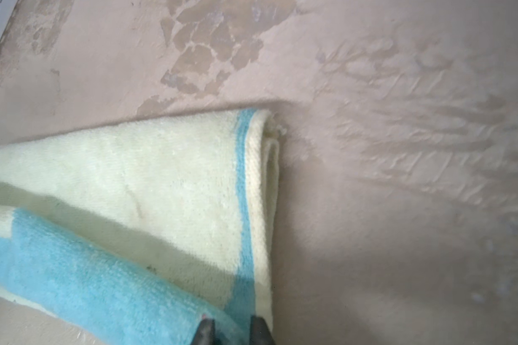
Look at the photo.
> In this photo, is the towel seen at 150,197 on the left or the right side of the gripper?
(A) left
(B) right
(A)
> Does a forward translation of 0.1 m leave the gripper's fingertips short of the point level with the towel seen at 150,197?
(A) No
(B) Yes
(A)
